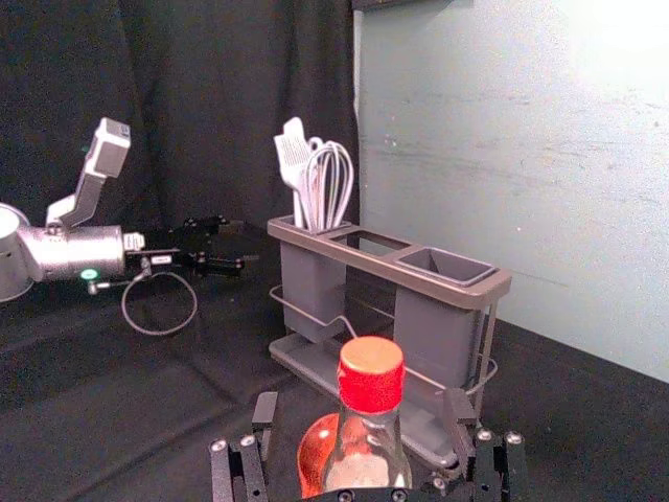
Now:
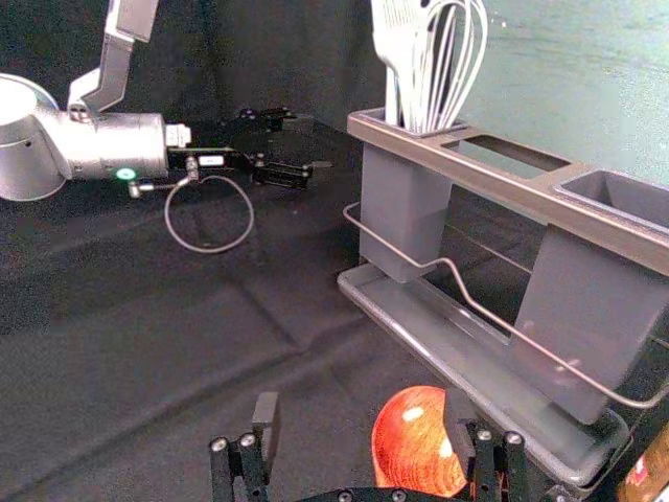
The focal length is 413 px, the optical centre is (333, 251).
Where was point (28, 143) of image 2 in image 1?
[9, 254]
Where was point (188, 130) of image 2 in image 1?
[142, 237]
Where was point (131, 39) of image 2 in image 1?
[104, 175]
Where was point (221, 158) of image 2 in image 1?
[169, 257]
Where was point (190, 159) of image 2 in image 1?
[144, 259]
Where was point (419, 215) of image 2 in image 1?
[324, 289]
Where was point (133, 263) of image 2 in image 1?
[90, 350]
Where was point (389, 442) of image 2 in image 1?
[310, 457]
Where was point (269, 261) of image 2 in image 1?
[211, 340]
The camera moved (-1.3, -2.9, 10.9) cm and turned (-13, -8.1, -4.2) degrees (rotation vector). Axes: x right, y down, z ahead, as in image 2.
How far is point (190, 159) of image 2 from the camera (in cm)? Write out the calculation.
In image 1: (144, 259)
Lens distortion: small
Without the rotation = (144, 259) rotated by (13, 8.1, 4.2) degrees = (211, 155)
Parallax in x = 211 - 190 = 21 px
Pixels from centre = 211 - 333 = -122 px
Depth = (focal length · move right - pixels from centre · move ahead) / parallax = (413 · (-1.3) - (-122) · 10.9) / 21 = (-536.9 - (-1329.8)) / 21 = 792.9 / 21 = 37.8 cm
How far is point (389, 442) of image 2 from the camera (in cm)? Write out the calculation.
In image 1: (310, 457)
Lens distortion: small
Without the rotation = (310, 457) rotated by (13, 8.1, 4.2) degrees = (358, 350)
Parallax in y = 350 - 442 = -92 px
Pixels from centre = 350 - 251 = 99 px
Depth = (focal length · move down - pixels from centre · move ahead) / parallax = (413 · (-2.9) - 99 · 10.9) / (-92) = (-1197.7 - 1079.1) / (-92) = -2276.8 / (-92) = 24.7 cm
